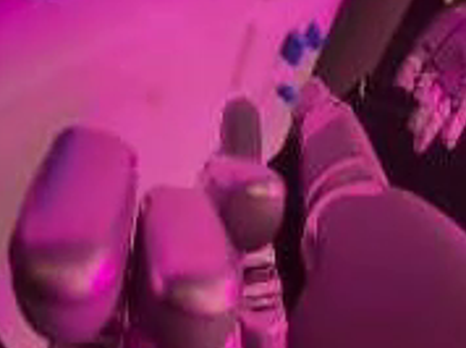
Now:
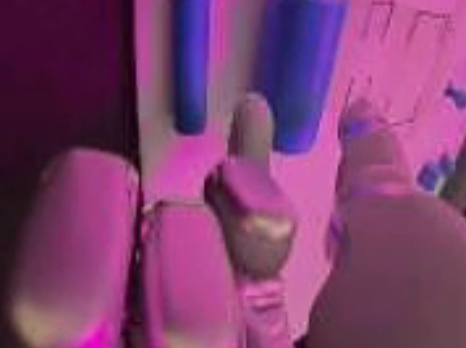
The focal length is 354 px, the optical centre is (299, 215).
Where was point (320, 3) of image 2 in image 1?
out of view
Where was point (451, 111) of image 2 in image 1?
out of view
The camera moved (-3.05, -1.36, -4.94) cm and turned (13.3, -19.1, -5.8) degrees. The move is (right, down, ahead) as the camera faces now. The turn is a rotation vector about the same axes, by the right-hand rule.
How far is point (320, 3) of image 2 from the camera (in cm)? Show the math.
Same point in image 1: out of view, so can't triangulate
Depth by eye ≈ 12.0 cm
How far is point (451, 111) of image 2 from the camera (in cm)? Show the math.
Same point in image 1: out of view, so can't triangulate
Depth by eye ≈ 31.5 cm
